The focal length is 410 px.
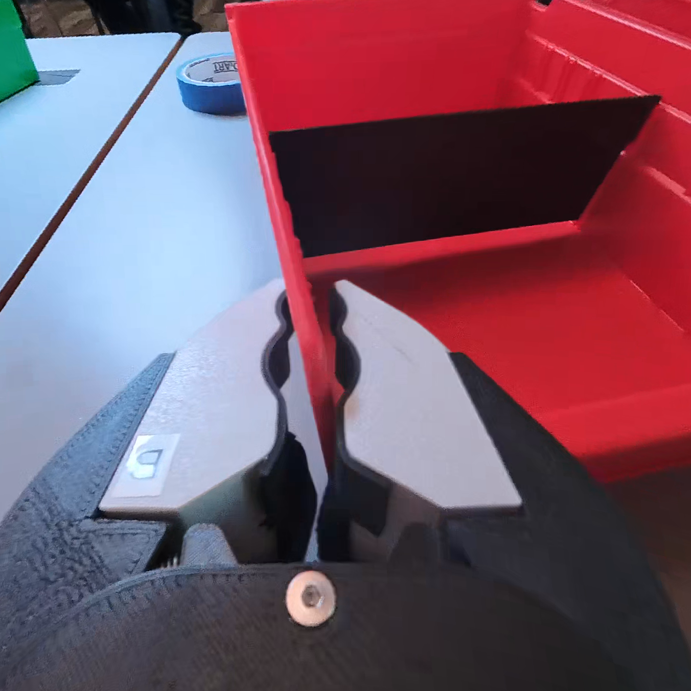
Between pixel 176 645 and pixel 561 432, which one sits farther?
pixel 561 432

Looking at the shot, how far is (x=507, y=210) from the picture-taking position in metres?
0.240

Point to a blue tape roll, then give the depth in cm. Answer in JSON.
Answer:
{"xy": [209, 85], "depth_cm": 35.4}

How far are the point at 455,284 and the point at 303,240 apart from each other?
8.9 cm

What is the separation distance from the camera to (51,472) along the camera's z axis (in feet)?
0.219

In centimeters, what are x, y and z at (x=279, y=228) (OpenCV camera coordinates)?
(-2.1, -3.7, 12.4)

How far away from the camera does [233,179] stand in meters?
0.305

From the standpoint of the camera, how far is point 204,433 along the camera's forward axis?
0.075m

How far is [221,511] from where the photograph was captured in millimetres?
66

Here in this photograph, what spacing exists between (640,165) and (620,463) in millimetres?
171

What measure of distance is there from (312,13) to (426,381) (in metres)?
0.277

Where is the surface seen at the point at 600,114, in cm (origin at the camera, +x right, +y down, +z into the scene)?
(12.4, -11.4, 20.3)

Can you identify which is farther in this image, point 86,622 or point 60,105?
point 60,105

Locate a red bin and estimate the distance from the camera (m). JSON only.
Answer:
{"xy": [382, 64], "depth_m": 0.281}

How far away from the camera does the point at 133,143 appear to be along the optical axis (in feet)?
1.107

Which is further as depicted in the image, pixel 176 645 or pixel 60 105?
pixel 60 105

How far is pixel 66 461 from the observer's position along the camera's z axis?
6.9 cm

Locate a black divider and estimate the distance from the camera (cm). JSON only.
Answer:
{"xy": [435, 180], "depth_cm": 21.3}

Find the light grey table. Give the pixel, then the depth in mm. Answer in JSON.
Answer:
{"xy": [64, 249], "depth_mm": 249}

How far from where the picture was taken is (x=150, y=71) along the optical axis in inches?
17.40
